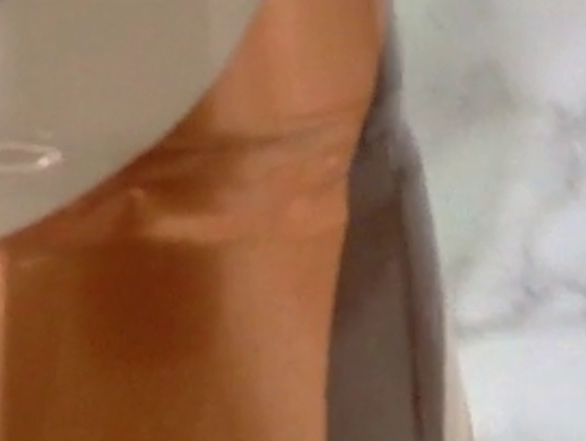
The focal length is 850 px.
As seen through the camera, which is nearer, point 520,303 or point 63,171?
point 63,171

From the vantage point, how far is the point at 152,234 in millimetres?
63

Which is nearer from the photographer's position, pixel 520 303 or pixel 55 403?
pixel 55 403

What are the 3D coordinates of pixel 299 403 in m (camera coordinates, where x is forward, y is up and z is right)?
(0.068, -0.014, 0.000)

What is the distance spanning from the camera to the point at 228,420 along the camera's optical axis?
0.211 ft

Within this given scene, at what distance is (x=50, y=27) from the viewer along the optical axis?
0.208 ft

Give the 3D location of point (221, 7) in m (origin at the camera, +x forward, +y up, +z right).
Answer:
(0.067, 0.017, -0.006)

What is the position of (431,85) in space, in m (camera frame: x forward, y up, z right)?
(0.371, 0.057, 0.057)

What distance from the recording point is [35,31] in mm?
63

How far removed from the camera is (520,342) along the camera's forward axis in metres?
0.348

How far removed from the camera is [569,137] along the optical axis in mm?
359

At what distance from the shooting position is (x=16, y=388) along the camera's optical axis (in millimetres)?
60

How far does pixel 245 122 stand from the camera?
0.068 m

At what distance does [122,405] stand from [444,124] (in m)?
0.320

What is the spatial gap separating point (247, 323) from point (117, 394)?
0.037ft

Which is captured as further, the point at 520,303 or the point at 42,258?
the point at 520,303

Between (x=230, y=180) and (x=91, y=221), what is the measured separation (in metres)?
0.011

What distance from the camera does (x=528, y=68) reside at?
0.366 m

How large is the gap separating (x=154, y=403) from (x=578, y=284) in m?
0.310

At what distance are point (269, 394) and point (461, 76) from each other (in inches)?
12.61
